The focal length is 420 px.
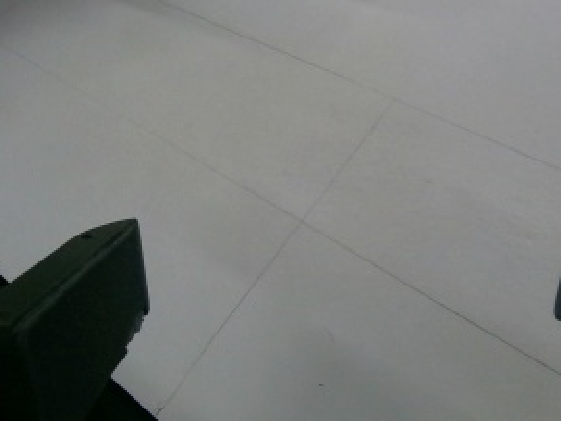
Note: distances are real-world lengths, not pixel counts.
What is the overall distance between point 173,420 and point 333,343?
0.247 feet

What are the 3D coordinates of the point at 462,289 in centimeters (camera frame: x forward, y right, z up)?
(18.2, 8.2, -3.6)

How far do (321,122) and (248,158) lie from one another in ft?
0.153

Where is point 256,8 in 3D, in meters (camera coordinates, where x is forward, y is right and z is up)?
(0.294, -0.016, 0.141)

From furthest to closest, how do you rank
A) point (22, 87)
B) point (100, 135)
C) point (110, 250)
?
point (22, 87) > point (100, 135) > point (110, 250)

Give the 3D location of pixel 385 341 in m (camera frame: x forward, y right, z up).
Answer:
(0.179, 0.046, -0.057)

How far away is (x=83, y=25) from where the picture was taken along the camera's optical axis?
31.6 centimetres

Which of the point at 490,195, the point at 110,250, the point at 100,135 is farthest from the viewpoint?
the point at 100,135

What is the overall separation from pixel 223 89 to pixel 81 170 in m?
0.097

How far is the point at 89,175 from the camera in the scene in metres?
0.249

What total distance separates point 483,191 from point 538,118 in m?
0.057

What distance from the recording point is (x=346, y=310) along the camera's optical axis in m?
0.188

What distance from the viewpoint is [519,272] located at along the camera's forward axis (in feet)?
0.593

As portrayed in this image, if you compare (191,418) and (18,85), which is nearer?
(191,418)

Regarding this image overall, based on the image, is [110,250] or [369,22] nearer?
[110,250]

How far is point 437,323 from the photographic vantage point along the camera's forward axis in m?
0.178

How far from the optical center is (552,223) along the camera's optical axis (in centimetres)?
18.8

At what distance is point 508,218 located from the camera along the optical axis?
0.193 metres

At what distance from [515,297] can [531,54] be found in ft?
0.489

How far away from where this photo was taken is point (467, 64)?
0.785 feet

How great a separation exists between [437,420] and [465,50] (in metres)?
0.205

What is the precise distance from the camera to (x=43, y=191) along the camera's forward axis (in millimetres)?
250

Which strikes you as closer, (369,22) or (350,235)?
(350,235)
